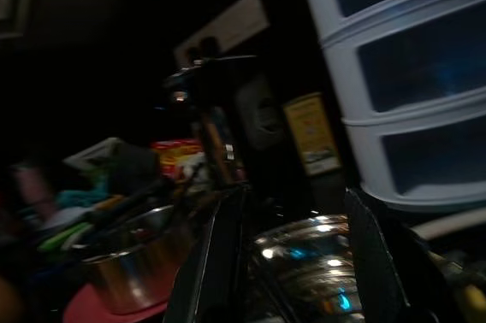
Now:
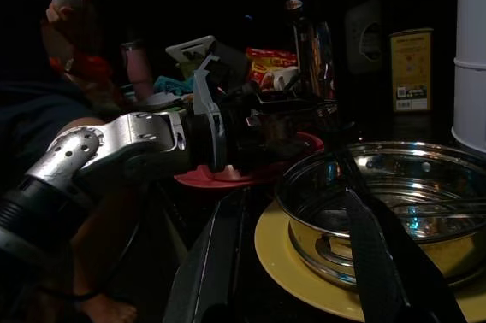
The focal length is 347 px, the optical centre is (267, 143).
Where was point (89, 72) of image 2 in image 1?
out of view
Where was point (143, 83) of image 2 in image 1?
[43, 202]
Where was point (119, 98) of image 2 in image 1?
[16, 226]
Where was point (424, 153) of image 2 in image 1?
[332, 227]
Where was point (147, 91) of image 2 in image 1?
[49, 210]
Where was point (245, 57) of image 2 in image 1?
[152, 152]
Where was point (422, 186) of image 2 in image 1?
[339, 267]
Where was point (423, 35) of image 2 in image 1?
[313, 100]
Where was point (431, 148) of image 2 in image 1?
[338, 220]
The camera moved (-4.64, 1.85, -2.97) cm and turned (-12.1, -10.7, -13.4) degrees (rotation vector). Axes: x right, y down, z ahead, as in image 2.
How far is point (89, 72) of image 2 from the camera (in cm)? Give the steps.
In image 1: out of view, so can't triangulate
Depth ≈ 101.4 cm
